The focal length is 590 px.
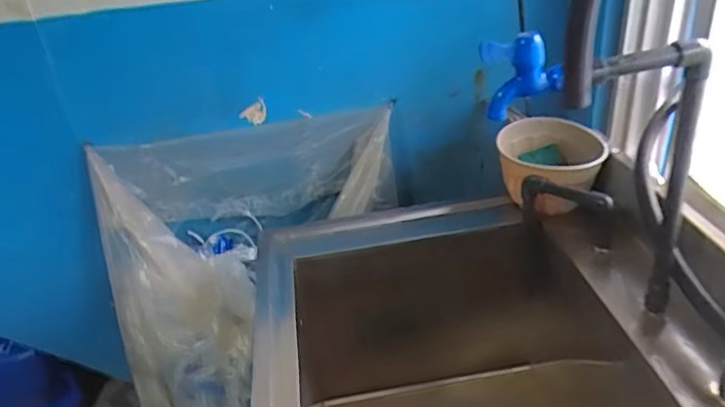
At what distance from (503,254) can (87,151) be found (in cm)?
75.6

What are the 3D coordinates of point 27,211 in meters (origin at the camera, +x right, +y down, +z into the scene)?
(-0.633, 0.014, 1.121)

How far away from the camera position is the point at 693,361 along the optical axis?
0.743 meters

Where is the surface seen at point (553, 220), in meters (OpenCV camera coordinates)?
(0.315, 0.027, 0.977)

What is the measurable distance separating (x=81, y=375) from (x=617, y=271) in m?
1.446

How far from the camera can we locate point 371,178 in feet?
3.688

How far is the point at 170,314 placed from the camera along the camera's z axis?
3.568ft

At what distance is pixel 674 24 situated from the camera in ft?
3.096

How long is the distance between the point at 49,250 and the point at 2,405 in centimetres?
74.0

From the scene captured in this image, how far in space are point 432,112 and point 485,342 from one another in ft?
1.536

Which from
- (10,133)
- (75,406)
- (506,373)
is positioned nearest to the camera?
(10,133)

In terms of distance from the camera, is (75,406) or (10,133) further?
(75,406)

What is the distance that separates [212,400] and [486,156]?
69.5 centimetres

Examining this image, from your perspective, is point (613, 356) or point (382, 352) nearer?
point (613, 356)

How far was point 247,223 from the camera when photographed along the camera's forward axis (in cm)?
118.9

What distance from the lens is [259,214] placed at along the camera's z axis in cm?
117.9

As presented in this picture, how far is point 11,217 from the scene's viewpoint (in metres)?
1.137

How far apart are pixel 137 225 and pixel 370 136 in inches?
17.91

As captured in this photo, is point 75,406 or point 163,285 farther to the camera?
point 75,406

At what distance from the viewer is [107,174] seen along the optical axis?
1096 mm

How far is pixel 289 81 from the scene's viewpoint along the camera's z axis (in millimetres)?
1100

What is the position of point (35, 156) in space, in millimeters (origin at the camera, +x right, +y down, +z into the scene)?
(-575, -82, 1042)

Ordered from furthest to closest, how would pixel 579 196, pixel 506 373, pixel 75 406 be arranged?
pixel 75 406
pixel 506 373
pixel 579 196
